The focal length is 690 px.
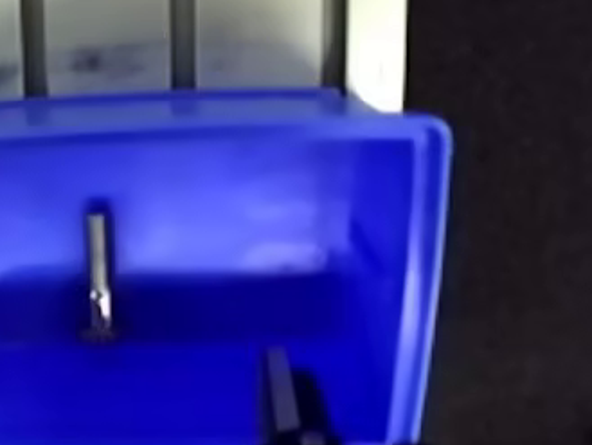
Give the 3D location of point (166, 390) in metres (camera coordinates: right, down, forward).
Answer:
(-0.042, 0.054, 0.217)

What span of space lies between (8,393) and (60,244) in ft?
0.182

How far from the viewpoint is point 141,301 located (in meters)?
0.241

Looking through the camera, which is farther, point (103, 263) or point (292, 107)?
point (103, 263)

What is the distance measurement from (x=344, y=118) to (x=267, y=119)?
0.062 ft

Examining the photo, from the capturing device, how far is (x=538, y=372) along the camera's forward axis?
4.578 ft

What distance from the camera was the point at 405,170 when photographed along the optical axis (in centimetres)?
17.6

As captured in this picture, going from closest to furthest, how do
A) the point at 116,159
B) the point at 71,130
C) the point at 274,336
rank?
1. the point at 71,130
2. the point at 116,159
3. the point at 274,336

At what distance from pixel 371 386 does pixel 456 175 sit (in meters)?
1.057

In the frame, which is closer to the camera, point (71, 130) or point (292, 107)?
point (71, 130)

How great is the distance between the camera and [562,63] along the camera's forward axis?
1.194 meters

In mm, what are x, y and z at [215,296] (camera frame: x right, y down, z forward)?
(-29, 26, 244)

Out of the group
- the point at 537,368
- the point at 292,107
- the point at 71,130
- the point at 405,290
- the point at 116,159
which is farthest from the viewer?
the point at 537,368

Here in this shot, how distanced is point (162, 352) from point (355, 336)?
6.9 centimetres

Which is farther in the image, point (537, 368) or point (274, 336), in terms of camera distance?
point (537, 368)

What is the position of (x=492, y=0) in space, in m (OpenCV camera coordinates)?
(0.349, -0.390, 1.135)

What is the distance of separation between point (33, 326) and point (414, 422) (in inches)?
5.53

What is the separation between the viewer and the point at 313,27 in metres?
0.223

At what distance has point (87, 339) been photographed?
23.6 cm

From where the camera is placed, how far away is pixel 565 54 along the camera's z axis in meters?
1.189

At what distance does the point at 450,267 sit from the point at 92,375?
3.665 feet

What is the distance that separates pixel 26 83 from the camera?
0.217 meters

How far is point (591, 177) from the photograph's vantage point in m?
1.276
